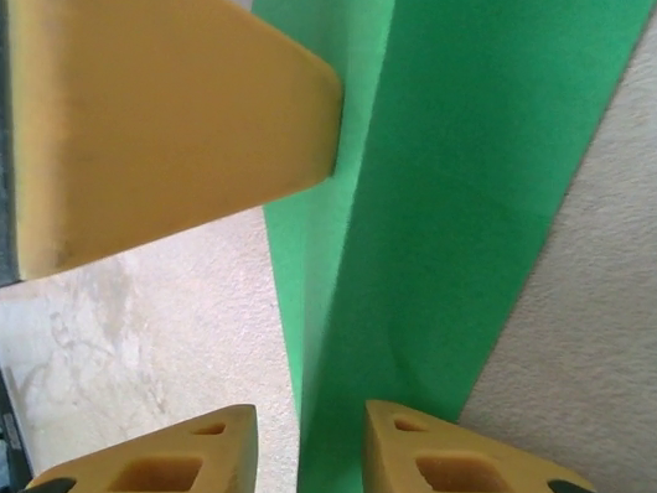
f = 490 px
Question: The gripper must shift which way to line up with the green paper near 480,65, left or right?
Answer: right

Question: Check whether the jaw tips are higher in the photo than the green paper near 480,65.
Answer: no

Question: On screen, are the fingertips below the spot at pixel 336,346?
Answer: yes

